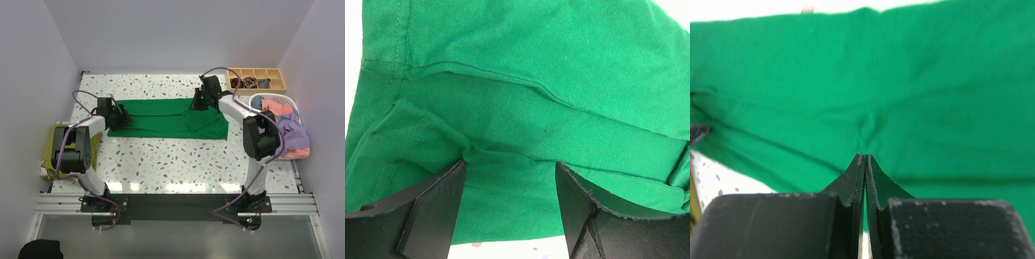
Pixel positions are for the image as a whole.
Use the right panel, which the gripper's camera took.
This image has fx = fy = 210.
[request] Along the approach direction, how far is the green cloth @ <932, 81> past the fingertips, in centimeters? Round it. Digits only.
[reply] 7
[request] Please say if the green cloth @ <932, 81> is on the left or right of the tool.
[reply] right
